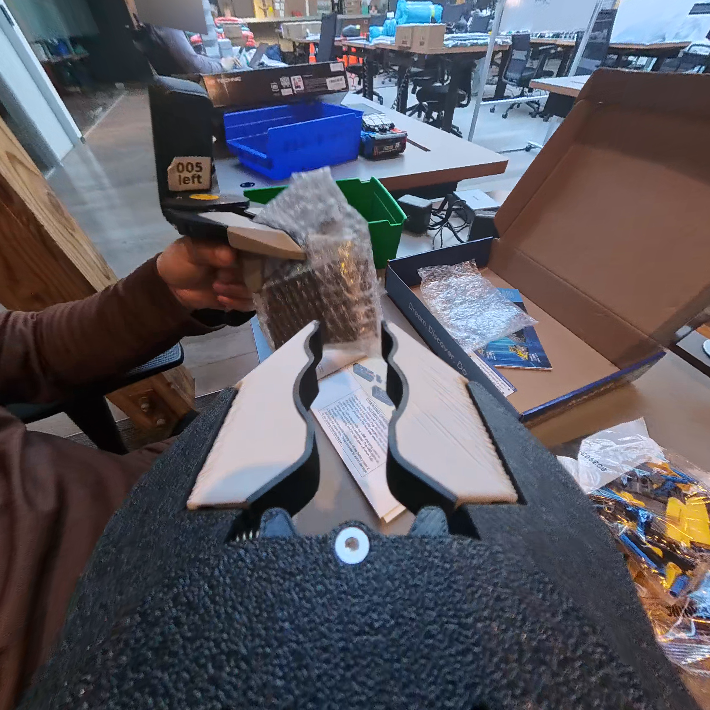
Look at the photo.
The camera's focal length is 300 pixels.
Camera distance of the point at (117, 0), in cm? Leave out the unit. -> 449.7
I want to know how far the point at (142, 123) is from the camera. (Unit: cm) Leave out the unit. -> 442.1
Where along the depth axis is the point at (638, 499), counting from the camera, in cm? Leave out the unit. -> 25.7
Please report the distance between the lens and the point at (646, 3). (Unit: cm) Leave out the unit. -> 289.3
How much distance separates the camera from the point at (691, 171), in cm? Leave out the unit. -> 36.1
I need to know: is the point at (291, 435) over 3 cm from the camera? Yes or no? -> yes
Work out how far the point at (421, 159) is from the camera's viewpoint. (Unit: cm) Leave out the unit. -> 80.8
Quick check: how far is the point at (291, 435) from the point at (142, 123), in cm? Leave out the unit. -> 637.1
